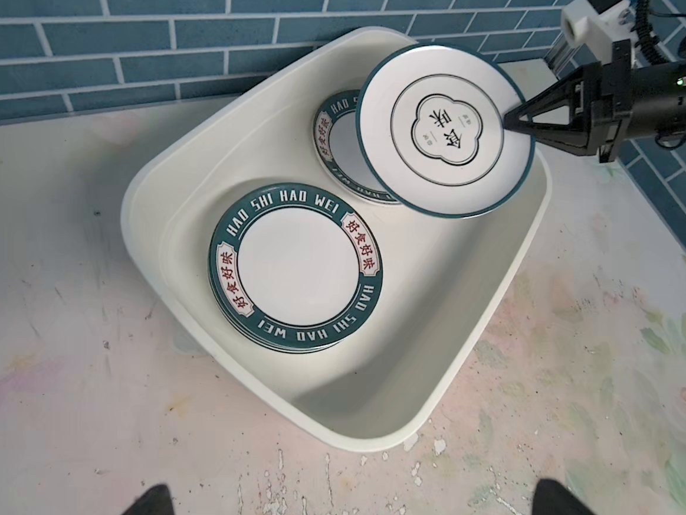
**For the next grasp on the plate at x=293, y=247, shift left or shift right?**
left

**Determine if the end effector, advanced 700 millimeters along its pointing direction, would still be short of the plate at x=293, y=247. Return a boolean.**
False

